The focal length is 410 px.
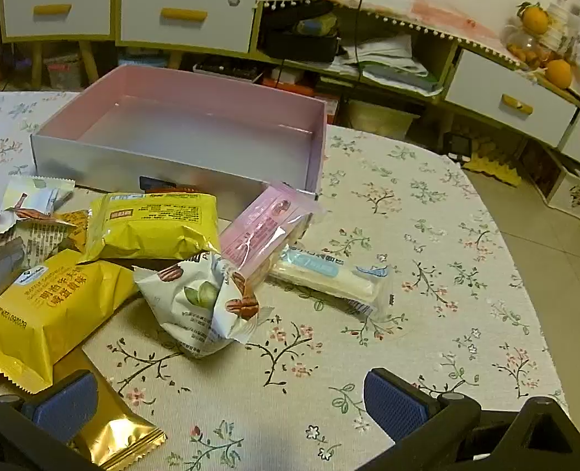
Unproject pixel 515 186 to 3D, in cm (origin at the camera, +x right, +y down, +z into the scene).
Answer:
(80.3, -18.8, 129.2)

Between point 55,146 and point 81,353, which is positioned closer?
point 81,353

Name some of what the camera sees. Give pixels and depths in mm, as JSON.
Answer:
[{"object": "crumpled nut pouch", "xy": [207, 304], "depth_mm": 218}, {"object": "gold packet", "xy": [118, 439], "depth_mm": 174}, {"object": "box", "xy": [179, 133], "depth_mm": 424}, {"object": "pink sachet", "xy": [267, 227], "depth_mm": 273}]

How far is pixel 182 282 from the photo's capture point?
0.704 feet

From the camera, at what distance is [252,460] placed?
196 millimetres

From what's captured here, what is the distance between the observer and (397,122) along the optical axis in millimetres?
1214

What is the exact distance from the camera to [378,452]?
0.22 metres

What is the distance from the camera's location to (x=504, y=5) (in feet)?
3.66

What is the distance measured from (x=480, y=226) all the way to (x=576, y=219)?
1.25 metres

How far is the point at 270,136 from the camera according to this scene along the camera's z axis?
1.497ft

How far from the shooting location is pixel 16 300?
17.8 centimetres

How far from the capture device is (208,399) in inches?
8.60

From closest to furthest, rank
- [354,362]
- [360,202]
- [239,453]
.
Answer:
[239,453]
[354,362]
[360,202]

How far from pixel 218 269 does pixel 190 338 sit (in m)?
0.04

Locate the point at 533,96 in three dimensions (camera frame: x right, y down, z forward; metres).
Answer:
(0.748, -0.433, 1.036)

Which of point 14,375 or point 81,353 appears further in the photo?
point 81,353

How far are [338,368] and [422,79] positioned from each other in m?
1.02

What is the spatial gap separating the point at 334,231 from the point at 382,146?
202 mm
